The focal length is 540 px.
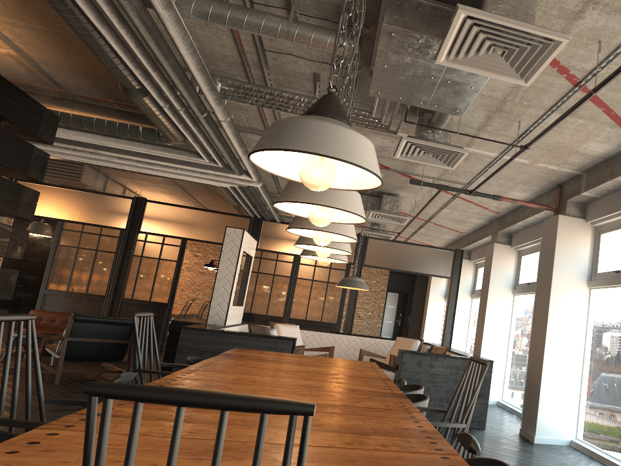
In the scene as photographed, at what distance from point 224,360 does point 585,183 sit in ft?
13.7

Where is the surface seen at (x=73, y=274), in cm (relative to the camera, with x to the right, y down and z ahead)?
(-420, 79, 1190)

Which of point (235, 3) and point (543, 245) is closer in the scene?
point (235, 3)

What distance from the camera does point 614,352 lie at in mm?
5037

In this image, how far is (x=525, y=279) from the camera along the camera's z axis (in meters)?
8.23

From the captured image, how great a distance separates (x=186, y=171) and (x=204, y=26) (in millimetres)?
3602

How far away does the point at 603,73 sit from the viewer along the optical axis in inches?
134

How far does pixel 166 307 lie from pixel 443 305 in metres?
6.53

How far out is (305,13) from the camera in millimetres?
3775

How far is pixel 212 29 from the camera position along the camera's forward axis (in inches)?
173

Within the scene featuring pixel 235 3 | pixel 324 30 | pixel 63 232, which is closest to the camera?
pixel 324 30

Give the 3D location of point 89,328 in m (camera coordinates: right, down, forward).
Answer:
(-2.45, 1.13, 7.38)

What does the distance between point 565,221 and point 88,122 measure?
5.30m

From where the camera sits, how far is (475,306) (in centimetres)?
1097

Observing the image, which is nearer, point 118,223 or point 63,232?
point 118,223

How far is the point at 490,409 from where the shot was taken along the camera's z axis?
7.72m

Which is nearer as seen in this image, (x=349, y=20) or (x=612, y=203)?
(x=349, y=20)

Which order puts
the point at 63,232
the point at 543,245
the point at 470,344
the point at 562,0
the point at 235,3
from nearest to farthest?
the point at 562,0 < the point at 235,3 < the point at 543,245 < the point at 470,344 < the point at 63,232

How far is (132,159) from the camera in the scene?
7843 millimetres

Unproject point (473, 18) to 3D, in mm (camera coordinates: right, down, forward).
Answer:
(818, -1125, 2702)

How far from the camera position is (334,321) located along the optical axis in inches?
457

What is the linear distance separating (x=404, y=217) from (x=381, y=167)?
4.48 ft

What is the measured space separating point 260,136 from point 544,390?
14.6ft
